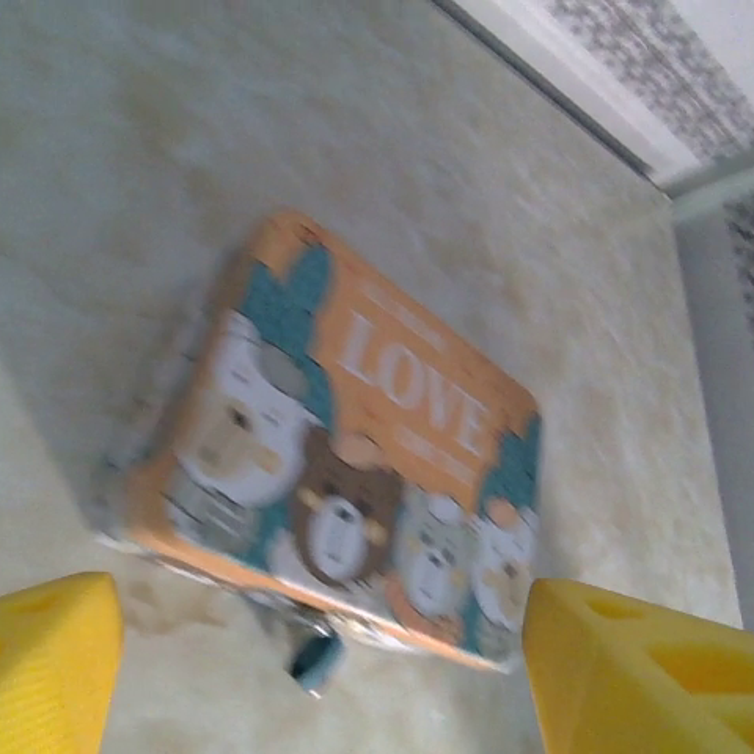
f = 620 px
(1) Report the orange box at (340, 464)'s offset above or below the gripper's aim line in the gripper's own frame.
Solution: down by 4.9 cm
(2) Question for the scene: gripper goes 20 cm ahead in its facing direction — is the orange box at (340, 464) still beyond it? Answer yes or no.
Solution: no
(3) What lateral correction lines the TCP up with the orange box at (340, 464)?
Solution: right by 0.6 cm
